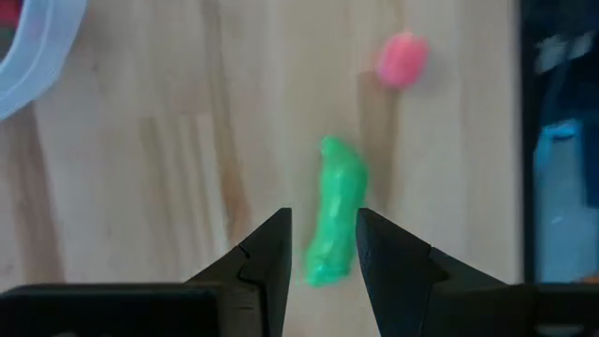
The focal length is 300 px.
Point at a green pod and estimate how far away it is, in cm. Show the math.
Location: (343, 173)
Edges: (328, 284), (346, 144)
Span in pixels = √((346 - 328)² + (284 - 144)²) = 141 px
Real span ≈ 9.6 cm
Depth = focal length × real span / span in pixels = 300 × 9.6 / 141 = 20.4 cm
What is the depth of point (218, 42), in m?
0.179
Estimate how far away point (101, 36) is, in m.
0.159
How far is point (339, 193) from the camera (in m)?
0.200
